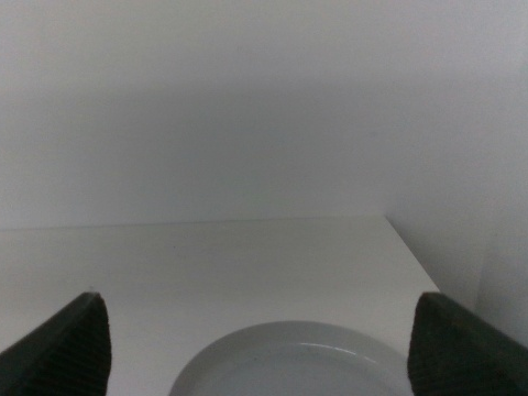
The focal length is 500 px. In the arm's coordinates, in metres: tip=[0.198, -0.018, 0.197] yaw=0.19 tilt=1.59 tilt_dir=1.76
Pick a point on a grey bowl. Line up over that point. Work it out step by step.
Grey bowl: pixel (295, 358)
Spot straight below the gripper: below the image
Offset right in the image ≈ 0.034 m
Offset up in the image ≈ 0.236 m
Image right, in the arm's axes = (cos(yaw), sin(yaw)) = (cos(0.19), sin(0.19)) = (0.982, 0.189)
Image up, in the arm's axes = (-sin(yaw), cos(yaw)) = (-0.189, 0.982)
Move = offset right × image right + offset up × image up = 0.034 × (0.982, 0.189) + 0.236 × (-0.189, 0.982) = (-0.011, 0.238) m
Target = tip + move = (0.198, -0.018) + (-0.011, 0.238) = (0.187, 0.220) m
Length of the move = √((-0.011)² + 0.238²) = 0.238 m
Already lined up (within 0.02 m)? 0.238 ≥ 0.02, so no
